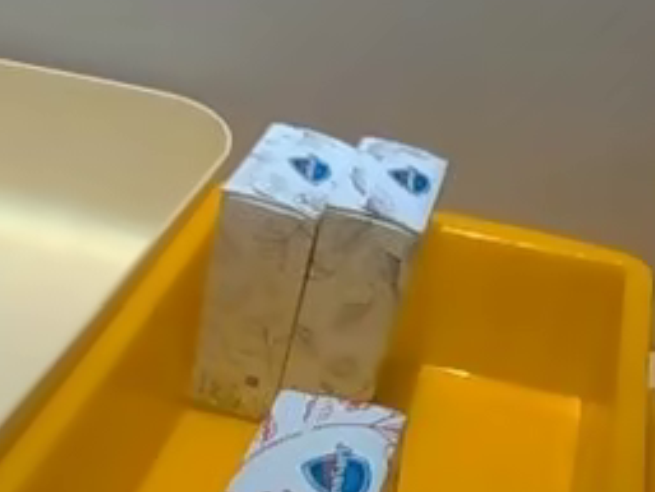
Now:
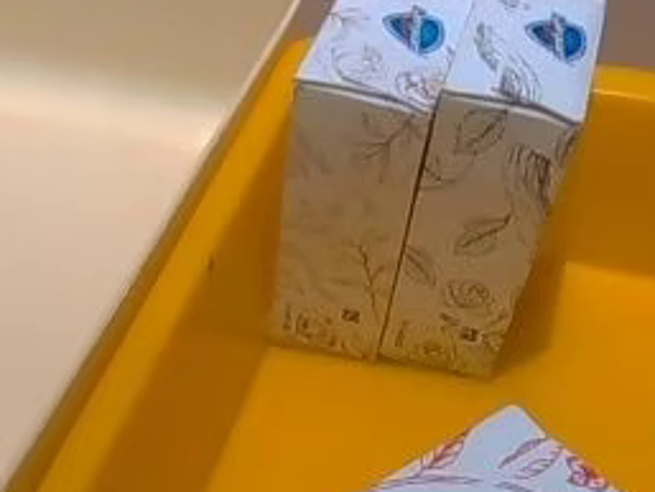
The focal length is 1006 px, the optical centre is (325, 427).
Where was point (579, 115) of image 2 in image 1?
[421, 229]
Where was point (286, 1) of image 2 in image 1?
[217, 153]
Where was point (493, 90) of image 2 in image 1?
[362, 207]
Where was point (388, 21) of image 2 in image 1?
[291, 161]
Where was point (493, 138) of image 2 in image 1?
[361, 242]
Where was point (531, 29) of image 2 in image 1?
[392, 173]
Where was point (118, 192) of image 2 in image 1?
[69, 293]
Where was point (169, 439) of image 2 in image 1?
[106, 444]
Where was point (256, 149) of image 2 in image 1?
[187, 247]
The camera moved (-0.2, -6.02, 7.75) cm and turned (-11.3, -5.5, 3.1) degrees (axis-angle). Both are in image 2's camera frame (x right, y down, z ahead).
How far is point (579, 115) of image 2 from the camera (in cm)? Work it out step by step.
Match in image 1: (421, 229)
Lens distortion: small
Without the rotation = (421, 229) rotated by (11.3, 5.5, -3.1) degrees = (512, -1)
Shift in y = -1 − 115 = -116 px
Pixels from centre = -1 − 427 = -428 px
Depth = (focal length × move down − pixels from centre × move ahead) / shift = (1006 × (-6.02) − (-428) × 7.75) / (-116) = (-6056.12 − (-3317)) / (-116) = -2739.12 / (-116) = 23.6 cm
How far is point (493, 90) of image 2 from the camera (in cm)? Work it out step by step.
Match in image 1: (362, 207)
Lens distortion: small
Without the rotation = (362, 207) rotated by (11.3, 5.5, -3.1) degrees = (447, -21)
Shift in y = -21 − 90 = -111 px
Pixels from centre = -21 − 427 = -448 px
Depth = (focal length × move down − pixels from centre × move ahead) / shift = (1006 × (-6.02) − (-448) × 7.75) / (-111) = (-6056.12 − (-3472)) / (-111) = -2584.12 / (-111) = 23.3 cm
